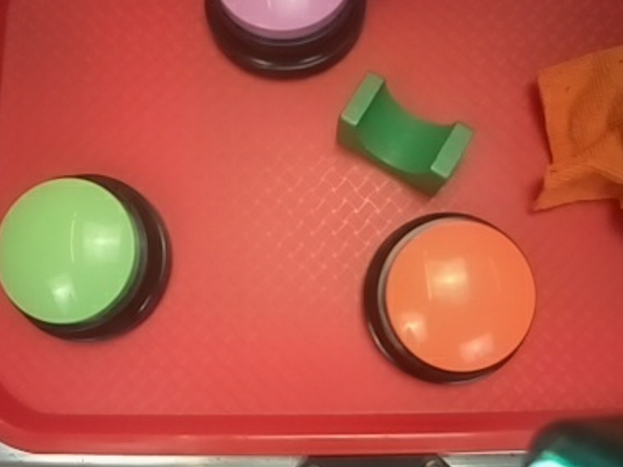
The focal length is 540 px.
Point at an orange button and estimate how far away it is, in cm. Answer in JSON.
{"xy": [458, 294], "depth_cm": 25.0}
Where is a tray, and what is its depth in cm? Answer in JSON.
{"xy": [256, 387], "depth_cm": 28.1}
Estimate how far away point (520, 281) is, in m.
0.251
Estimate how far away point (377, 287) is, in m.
0.258
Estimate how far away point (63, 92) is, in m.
0.284
